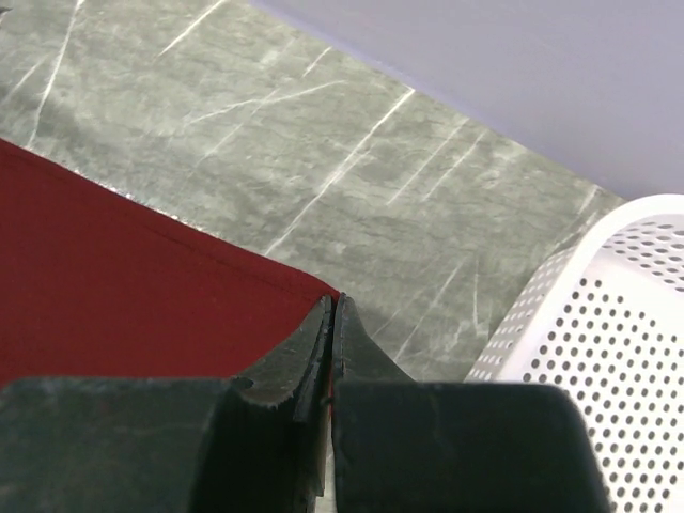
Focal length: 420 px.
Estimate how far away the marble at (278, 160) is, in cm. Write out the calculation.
Physical size ≈ 15.9 cm
Edge pixels: (234, 243), (337, 51)
Size in the image = sqrt((337 - 234)^2 + (243 - 51)^2) = 218 px
Depth = focal length * physical size / size in the image = 420 * 15.9 / 218 = 30.6 cm
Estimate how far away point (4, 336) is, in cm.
26.4
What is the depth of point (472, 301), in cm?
30.7
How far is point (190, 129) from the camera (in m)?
0.291
